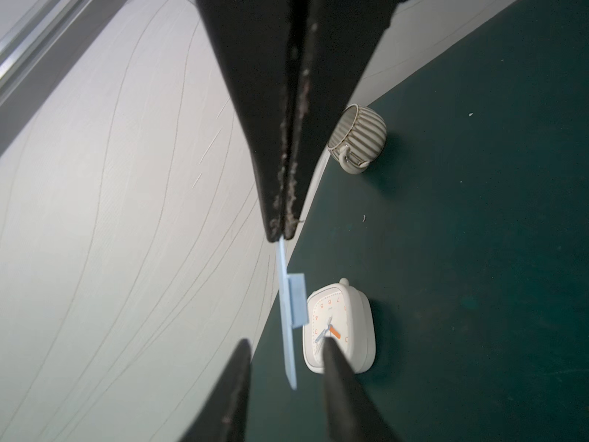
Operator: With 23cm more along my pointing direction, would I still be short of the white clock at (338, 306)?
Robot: no
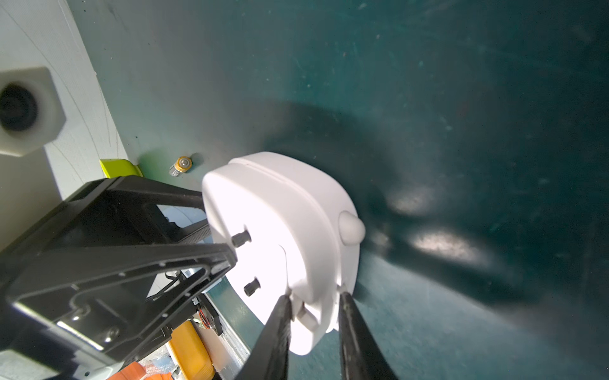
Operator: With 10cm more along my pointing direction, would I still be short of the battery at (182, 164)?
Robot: yes
